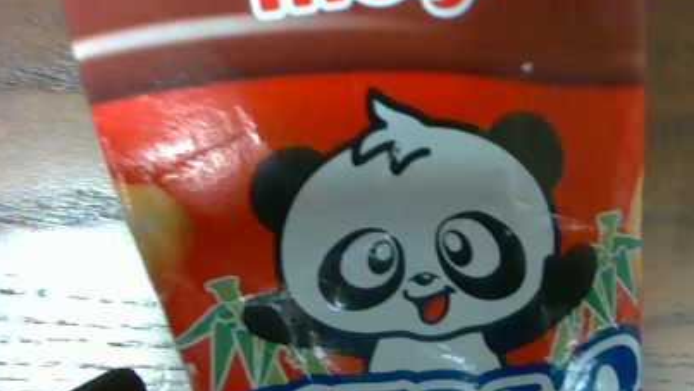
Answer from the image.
Please report the distance between the lens and pixel (574, 297). Answer in a sentence.
It's 59 mm away.

Estimate the distance between the camera and pixel (243, 57). Tell me briefly.
Around 53 mm.

which one closer to camera, pixel (228, 352) or pixel (150, 352)? Tell me briefly.
Closer: pixel (228, 352)

Tell me how far into the scene pixel (374, 202) sits, measured from the camera. Tell me briefly.
Looks like 56 mm.

Looking at this photo, what's the depth of pixel (539, 69)? Tell me briefly.
Around 52 mm.

I want to know how far pixel (66, 255) is from the camera. Tell me briefly.
106 mm or so.

Measure pixel (574, 297) to pixel (228, 352), straight line. Tell me briefly.
~38 mm

